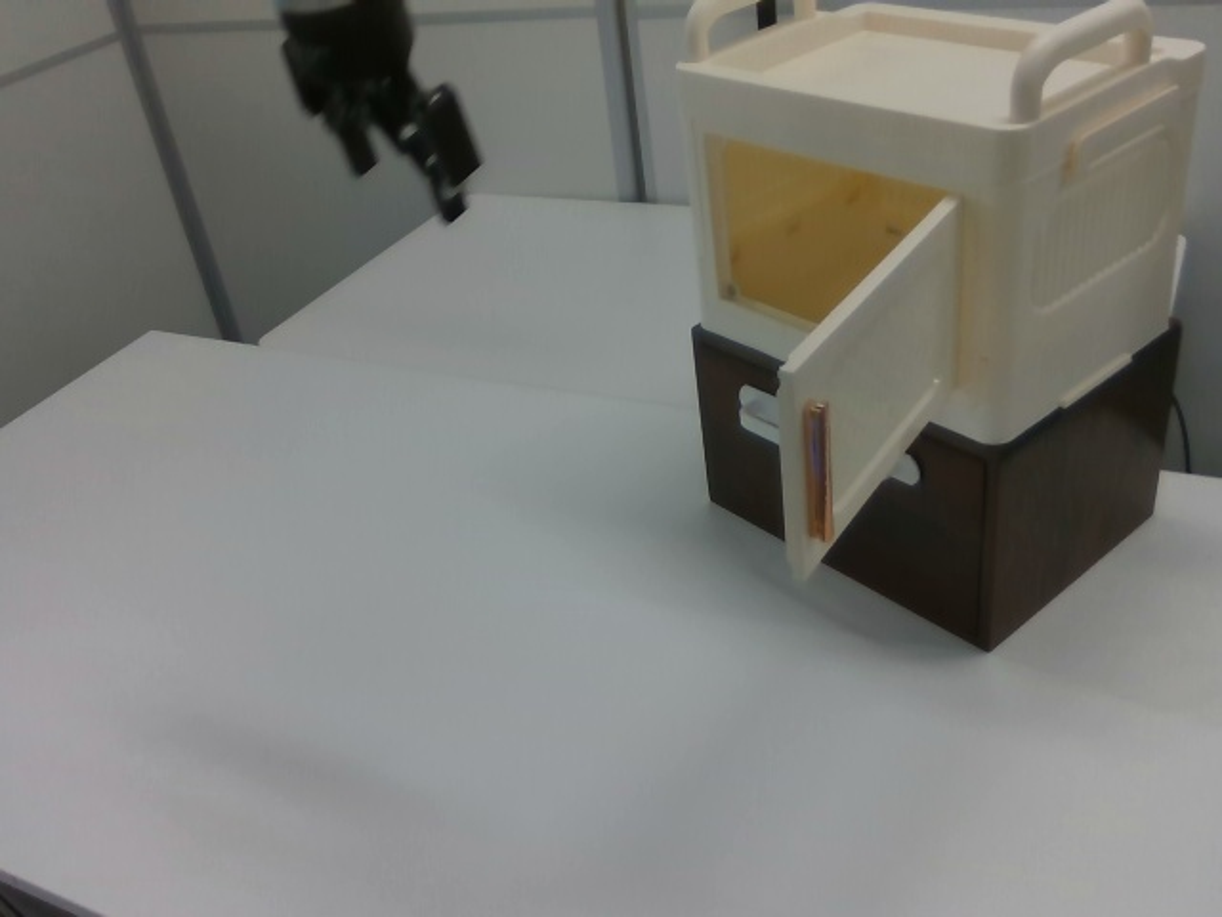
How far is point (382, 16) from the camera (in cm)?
68.7
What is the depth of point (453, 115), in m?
0.723
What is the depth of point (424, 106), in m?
0.708
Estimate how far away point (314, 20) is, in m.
0.678
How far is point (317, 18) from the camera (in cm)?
67.9
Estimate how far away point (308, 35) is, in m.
0.682
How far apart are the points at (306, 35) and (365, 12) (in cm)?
3.8
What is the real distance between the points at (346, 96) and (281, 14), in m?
0.073
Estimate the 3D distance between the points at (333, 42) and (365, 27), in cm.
2.1
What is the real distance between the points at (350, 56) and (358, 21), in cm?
2.3
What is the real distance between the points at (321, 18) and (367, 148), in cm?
15.8
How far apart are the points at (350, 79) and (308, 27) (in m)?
0.039
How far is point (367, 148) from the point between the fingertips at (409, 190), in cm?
4.7
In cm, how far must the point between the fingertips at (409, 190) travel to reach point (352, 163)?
4.7
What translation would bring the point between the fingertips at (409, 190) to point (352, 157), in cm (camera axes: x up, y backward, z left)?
2.4, -0.3, 4.1
